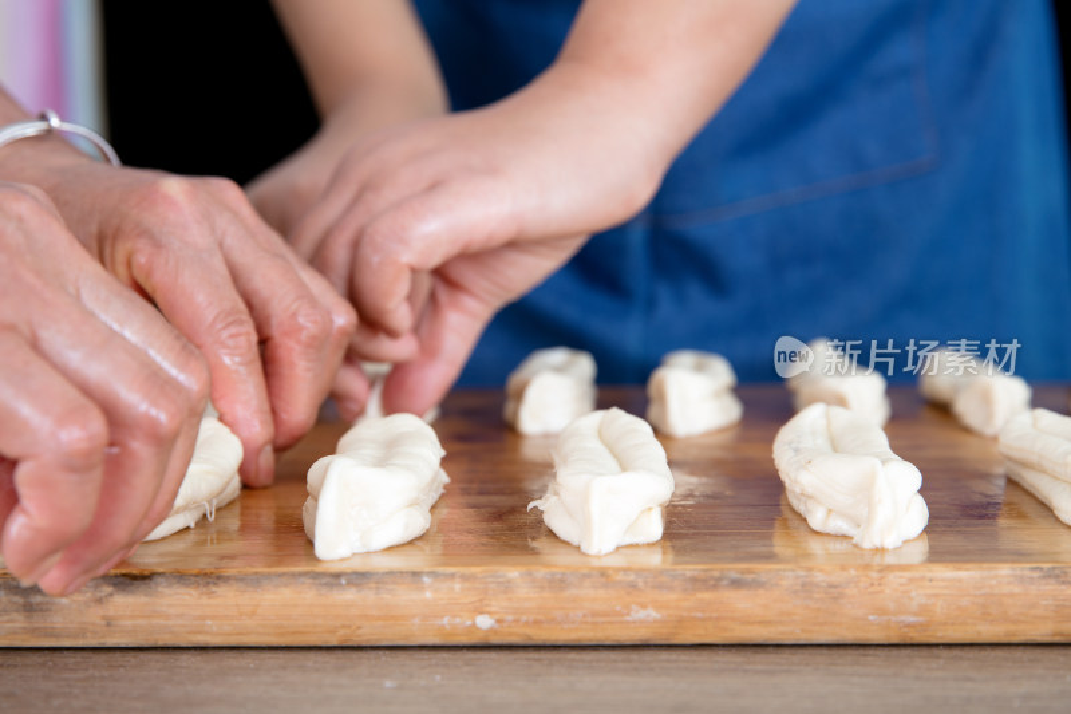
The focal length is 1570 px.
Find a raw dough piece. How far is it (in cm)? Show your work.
Position in the image: (849, 478)
Endpoints: (786, 423), (917, 535)
Size in the image = √((917 - 786)² + (535 - 423)²) = 172 px
Physical size ≈ 6.3 cm
Depth = focal length · physical size / size in the image = 1570 · 6.3 / 172 = 57.5 cm
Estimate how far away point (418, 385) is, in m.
0.752
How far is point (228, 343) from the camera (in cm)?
60.3
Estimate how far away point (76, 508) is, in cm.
48.4
